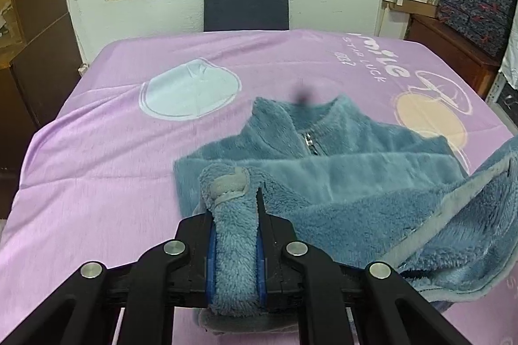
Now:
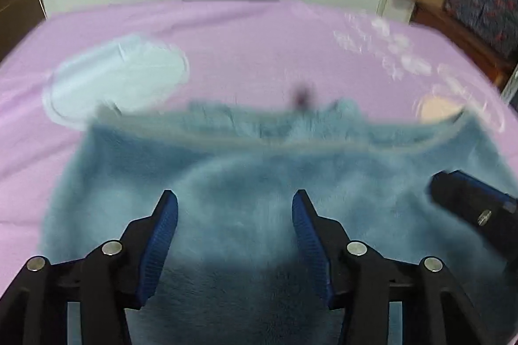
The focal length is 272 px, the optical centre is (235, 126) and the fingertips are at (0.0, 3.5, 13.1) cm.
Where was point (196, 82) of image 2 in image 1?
[248, 91]
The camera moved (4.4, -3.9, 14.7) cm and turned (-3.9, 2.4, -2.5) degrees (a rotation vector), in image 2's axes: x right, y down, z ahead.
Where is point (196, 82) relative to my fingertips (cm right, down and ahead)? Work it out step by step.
In image 1: (248, 91)
Lens distortion: small
Without the rotation = (248, 91) rotated by (3.9, -2.4, 2.5) degrees = (239, 72)
Disparity in x = 239 - 196 = 43 px
Pixels from centre = 239 - 235 = 4 px
Depth = (focal length * move right - pixels from centre * move ahead) / disparity = (272 * 4.4 - 4 * 14.7) / 43 = (1196.8 - 58.8) / 43 = 1138 / 43 = 26.5 cm
Right of the camera = (x - centre x) * depth / focal length = (196 - 235) * 26.5 / 272 = -3.8 cm
Down from the camera = (y - centre y) * depth / focal length = (82 - 126) * 26.5 / 272 = -4.3 cm
Offset = (right, down, depth) - fingertips = (-3.8, -4.3, 26.5) - (0.0, 3.5, 13.1) = (-3.8, -7.8, 13.4) cm
Would closing now pinch that exact spot? no
